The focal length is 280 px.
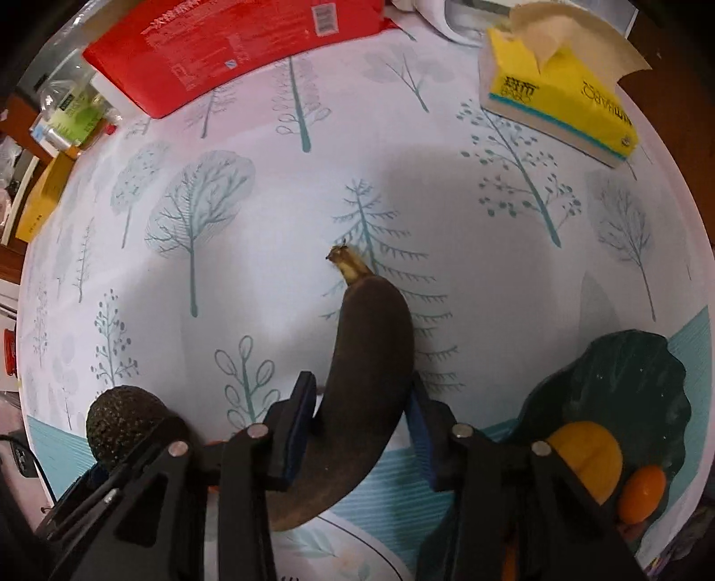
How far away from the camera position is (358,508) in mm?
116

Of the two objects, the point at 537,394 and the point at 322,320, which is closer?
the point at 537,394

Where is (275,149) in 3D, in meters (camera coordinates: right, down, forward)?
(-0.057, -0.107, 0.157)

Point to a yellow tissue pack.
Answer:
(558, 103)

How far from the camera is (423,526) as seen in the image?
0.365 feet

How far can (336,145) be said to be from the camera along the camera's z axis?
6.03 inches

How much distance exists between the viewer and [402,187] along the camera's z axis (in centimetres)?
14.4

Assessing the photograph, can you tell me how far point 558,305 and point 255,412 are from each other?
0.581 ft

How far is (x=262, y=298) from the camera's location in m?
0.139

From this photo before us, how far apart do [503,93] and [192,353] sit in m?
0.266

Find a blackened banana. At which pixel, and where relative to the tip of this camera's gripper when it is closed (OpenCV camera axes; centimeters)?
(363, 380), offset (0.1, -0.9, -2.9)

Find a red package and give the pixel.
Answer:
(232, 48)

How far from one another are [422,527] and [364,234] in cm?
16.5

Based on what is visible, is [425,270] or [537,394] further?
[425,270]

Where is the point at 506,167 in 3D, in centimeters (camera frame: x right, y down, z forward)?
(9.5, -9.1, 14.1)

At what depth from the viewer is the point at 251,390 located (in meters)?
0.132

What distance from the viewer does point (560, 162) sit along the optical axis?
13.9 cm

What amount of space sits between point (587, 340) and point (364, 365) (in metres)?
0.135

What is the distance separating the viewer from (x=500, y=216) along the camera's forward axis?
136mm

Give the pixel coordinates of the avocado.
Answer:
(121, 418)

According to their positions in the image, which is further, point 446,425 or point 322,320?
point 322,320

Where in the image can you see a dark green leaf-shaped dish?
(625, 393)
